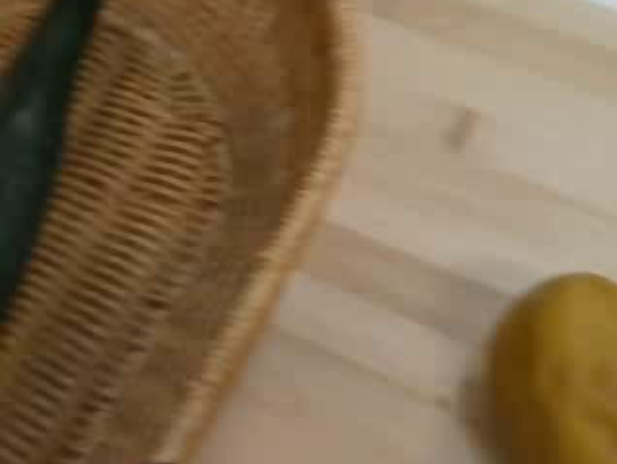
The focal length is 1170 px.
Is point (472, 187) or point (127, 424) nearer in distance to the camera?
point (127, 424)

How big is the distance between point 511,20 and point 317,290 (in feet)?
0.48

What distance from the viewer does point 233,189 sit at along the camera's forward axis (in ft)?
1.46

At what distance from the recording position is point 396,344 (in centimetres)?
42.0

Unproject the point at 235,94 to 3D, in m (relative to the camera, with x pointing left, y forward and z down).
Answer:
(0.029, 0.462, -0.054)

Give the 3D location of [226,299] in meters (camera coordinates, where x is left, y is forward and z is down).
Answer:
(0.029, 0.411, 0.024)

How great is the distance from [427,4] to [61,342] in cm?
20.8

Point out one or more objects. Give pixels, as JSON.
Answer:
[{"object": "basket", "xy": [276, 216]}]

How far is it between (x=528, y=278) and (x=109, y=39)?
19.2cm

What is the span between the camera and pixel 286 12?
0.44 meters

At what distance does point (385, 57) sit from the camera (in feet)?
1.59

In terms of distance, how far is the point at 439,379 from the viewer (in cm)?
41.3

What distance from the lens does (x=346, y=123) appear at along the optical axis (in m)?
0.38

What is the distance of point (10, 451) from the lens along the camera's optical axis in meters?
0.40

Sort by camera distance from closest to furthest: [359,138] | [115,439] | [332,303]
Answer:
[115,439] < [332,303] < [359,138]

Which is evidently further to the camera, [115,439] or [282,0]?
[282,0]

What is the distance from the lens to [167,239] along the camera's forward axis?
434mm

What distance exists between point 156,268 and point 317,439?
3.43 inches
